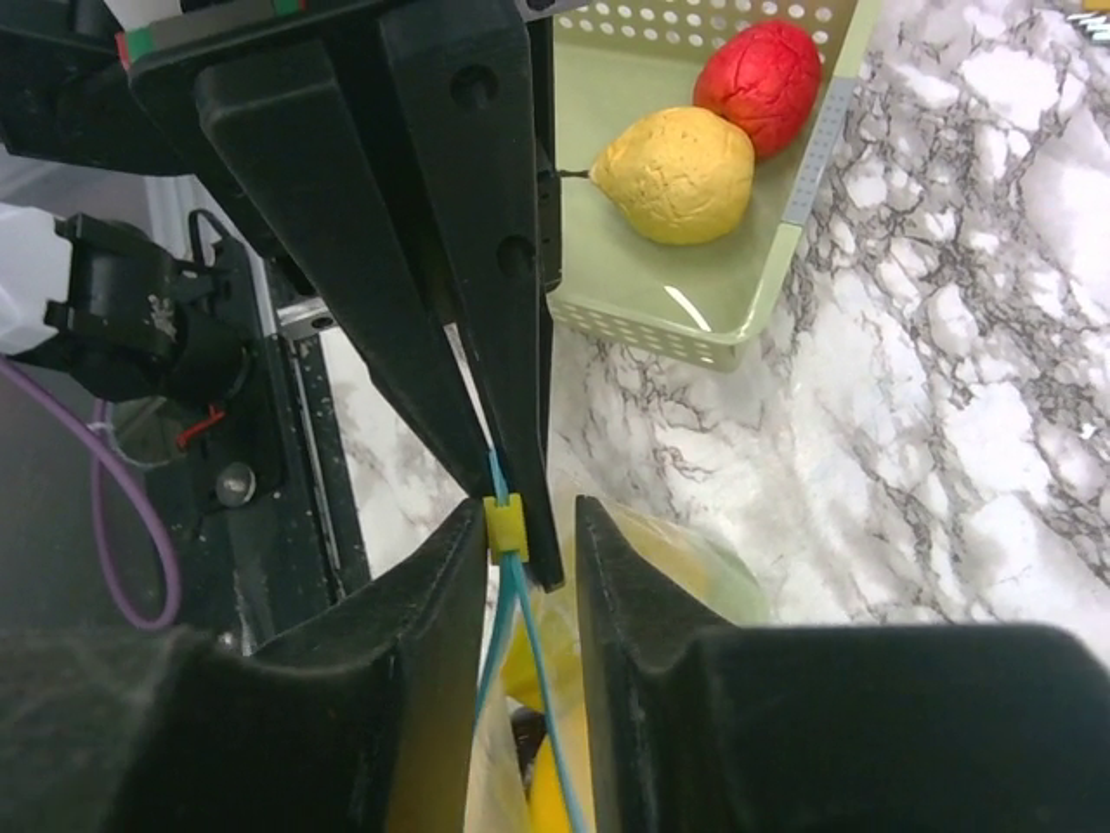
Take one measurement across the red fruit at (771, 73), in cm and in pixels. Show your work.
Actual size ≈ 6.1 cm
Endpoints: (732, 121), (806, 33)
Size in the image = sqrt((806 - 732)^2 + (121 - 33)^2) = 115 px
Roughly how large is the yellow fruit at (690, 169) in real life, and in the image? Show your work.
Actual size ≈ 7.4 cm
Endpoints: (631, 223), (738, 127)
Size in the image = sqrt((738 - 631)^2 + (223 - 127)^2) = 144 px
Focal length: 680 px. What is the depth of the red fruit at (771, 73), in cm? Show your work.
Depth = focal length * actual size / size in the image = 680 * 6.1 / 115 = 36.1 cm
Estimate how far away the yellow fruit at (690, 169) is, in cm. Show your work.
Depth = focal length * actual size / size in the image = 680 * 7.4 / 144 = 34.9 cm
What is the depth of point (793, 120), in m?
0.368
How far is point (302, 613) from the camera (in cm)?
43.0
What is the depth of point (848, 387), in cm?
37.1
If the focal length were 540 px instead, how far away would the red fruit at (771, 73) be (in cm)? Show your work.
Depth = focal length * actual size / size in the image = 540 * 6.1 / 115 = 28.6 cm
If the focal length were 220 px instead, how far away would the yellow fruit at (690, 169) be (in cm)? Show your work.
Depth = focal length * actual size / size in the image = 220 * 7.4 / 144 = 11.3 cm
